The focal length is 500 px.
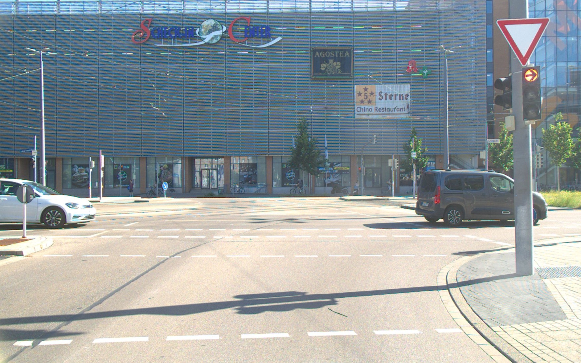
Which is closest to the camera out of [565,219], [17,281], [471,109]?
[17,281]

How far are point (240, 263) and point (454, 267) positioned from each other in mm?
3890

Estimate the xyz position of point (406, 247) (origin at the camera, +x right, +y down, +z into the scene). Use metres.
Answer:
(2.67, 1.45, 11.41)

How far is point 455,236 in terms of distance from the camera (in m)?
13.5

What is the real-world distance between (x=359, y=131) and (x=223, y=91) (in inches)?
702

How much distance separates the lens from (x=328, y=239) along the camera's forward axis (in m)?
12.8

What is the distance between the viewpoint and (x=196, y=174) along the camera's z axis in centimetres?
6554

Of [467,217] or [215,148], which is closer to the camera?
[467,217]

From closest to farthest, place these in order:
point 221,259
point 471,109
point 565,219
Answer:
point 221,259 < point 565,219 < point 471,109

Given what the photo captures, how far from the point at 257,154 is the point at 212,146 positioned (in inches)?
227

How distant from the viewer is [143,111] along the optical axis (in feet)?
207

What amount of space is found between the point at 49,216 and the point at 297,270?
955 cm

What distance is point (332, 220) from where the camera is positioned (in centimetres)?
1752

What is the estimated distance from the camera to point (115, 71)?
63347 mm

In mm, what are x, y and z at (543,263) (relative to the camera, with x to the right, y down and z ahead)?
(4640, 1426, 9082)

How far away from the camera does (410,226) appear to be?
1588cm

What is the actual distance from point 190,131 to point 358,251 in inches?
2150

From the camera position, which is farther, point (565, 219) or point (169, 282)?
point (565, 219)

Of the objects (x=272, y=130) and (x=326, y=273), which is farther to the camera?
(x=272, y=130)

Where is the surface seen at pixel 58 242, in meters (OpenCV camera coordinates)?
(-5.35, 1.34, 11.53)

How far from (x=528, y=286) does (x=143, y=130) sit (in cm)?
6083

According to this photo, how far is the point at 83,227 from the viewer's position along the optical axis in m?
15.1

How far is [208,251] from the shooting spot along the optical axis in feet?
34.0
